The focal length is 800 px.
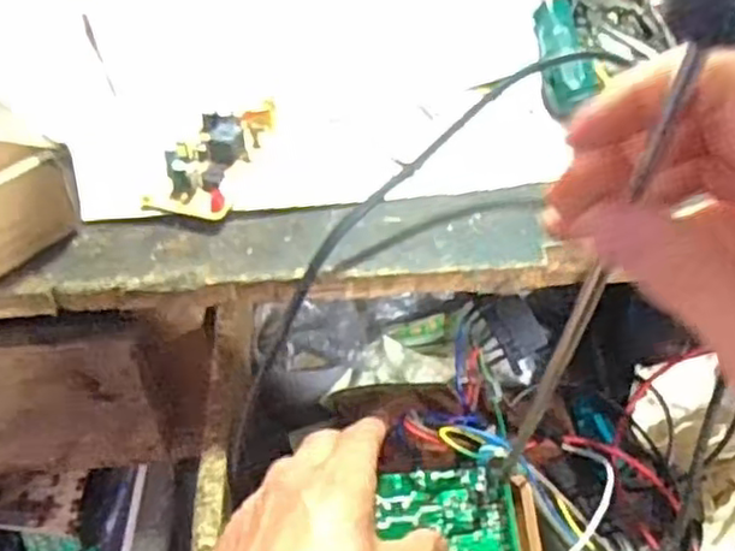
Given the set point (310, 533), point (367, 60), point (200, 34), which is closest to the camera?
point (310, 533)

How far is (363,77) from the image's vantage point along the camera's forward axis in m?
0.504

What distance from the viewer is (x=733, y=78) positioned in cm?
18.8

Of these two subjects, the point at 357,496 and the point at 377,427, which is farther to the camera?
the point at 377,427

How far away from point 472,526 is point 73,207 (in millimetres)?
263

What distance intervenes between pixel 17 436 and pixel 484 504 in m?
0.309

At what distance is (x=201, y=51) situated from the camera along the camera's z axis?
21.77 inches

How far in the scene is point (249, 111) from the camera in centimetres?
48.0

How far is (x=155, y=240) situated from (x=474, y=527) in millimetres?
224

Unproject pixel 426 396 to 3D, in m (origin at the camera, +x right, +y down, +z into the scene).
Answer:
(0.038, 0.078, 0.520)

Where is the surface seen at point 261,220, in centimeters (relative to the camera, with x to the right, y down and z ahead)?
(-5.7, -2.9, 43.0)

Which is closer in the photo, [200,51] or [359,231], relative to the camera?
[359,231]

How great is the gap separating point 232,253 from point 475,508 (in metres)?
0.184

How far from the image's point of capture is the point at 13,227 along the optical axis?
1.269 ft

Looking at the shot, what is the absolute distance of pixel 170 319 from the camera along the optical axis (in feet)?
1.608

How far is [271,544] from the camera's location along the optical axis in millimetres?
340

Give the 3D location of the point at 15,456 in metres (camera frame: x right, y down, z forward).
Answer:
(-0.239, 0.123, 0.539)

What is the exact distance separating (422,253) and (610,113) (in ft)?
0.672

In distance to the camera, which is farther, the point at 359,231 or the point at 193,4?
the point at 193,4

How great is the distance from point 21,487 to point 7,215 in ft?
1.920

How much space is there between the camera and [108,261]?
41.3 cm

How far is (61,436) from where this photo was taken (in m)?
0.523

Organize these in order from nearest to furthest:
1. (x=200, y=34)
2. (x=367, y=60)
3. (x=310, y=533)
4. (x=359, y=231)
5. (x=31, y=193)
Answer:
1. (x=310, y=533)
2. (x=31, y=193)
3. (x=359, y=231)
4. (x=367, y=60)
5. (x=200, y=34)
